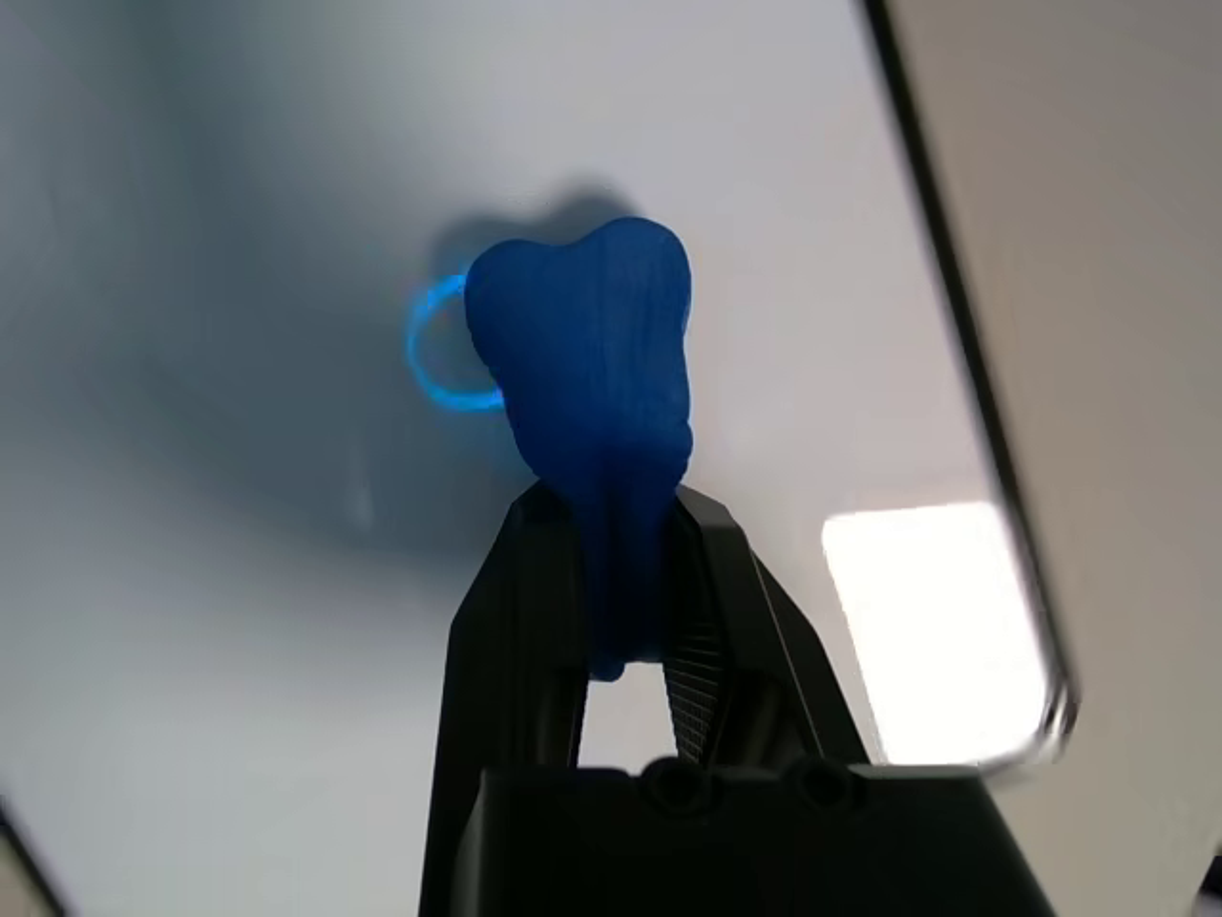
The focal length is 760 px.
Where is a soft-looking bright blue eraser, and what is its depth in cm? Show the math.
Location: (579, 323)
Endpoints: (568, 245), (651, 659)
Apparent size = sqrt((651 - 568)**2 + (659 - 245)**2) = 422 px
Real size ~ 7.1 cm
Depth = focal length * real size / apparent size = 760 * 7.1 / 422 = 12.8 cm
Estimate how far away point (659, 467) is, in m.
0.126
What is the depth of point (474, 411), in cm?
16.3
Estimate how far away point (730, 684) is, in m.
0.092
